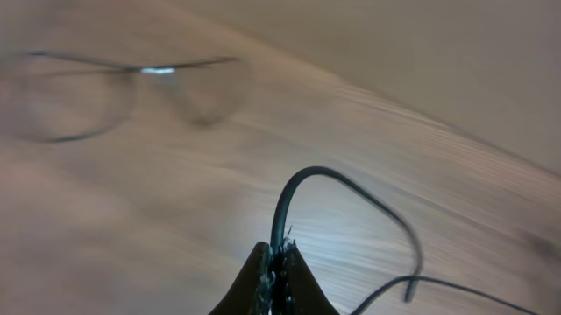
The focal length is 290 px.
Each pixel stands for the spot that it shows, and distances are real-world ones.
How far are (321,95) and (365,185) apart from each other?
0.180 metres

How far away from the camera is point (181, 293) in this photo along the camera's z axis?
1.264ft

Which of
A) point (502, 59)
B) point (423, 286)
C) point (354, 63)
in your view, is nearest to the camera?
point (502, 59)

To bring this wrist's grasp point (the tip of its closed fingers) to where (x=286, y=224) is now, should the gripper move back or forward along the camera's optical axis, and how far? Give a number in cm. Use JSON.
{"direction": "forward", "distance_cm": 33.8}

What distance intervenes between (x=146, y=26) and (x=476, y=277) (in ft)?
2.341

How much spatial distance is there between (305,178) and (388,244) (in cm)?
16.8

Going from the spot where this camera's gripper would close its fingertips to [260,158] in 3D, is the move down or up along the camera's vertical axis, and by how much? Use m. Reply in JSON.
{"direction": "up", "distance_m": 0.033}

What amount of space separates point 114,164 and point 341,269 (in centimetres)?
37.8

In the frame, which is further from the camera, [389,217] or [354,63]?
[354,63]

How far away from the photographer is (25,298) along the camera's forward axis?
359 millimetres

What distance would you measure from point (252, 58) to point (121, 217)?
347 millimetres

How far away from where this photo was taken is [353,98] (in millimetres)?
534

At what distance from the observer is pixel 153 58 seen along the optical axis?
0.502m

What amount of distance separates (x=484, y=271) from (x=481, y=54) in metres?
0.339

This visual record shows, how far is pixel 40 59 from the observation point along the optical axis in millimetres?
470

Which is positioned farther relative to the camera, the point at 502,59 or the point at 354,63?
the point at 354,63

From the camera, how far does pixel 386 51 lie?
1.514ft

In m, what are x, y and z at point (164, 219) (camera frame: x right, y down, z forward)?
(-0.170, 0.089, 0.414)

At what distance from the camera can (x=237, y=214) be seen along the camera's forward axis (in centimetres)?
43.2

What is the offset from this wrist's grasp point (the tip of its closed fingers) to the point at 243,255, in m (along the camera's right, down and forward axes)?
(-0.054, 0.109, 0.318)

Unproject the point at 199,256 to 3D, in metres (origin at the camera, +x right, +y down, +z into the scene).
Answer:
(-0.116, 0.141, 0.404)

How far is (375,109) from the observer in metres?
0.532

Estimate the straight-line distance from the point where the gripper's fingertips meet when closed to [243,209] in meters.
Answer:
0.348

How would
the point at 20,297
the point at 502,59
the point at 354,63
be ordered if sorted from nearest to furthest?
1. the point at 20,297
2. the point at 502,59
3. the point at 354,63

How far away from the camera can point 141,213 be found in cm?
41.2

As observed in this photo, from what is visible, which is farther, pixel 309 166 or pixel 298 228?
pixel 309 166

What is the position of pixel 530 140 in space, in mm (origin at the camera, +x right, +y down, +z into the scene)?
(438, -31, 495)
